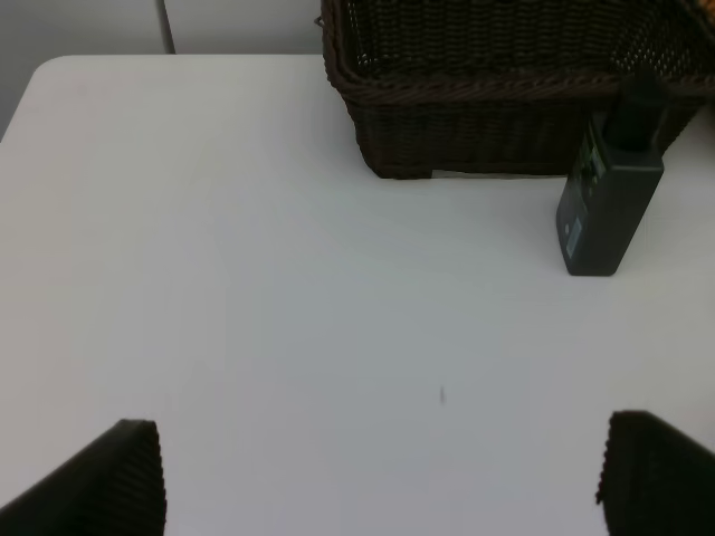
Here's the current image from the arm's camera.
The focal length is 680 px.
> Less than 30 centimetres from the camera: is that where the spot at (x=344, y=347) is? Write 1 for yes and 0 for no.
0
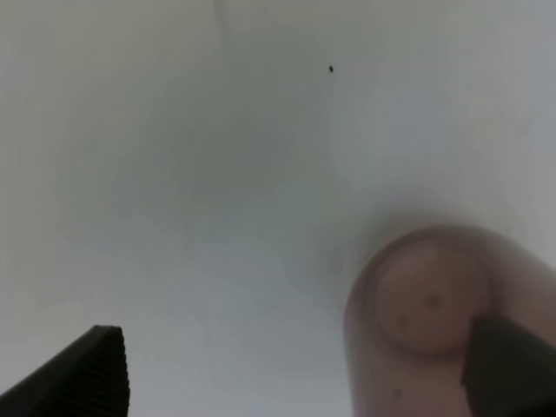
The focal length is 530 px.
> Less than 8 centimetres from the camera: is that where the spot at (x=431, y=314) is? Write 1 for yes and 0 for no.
0
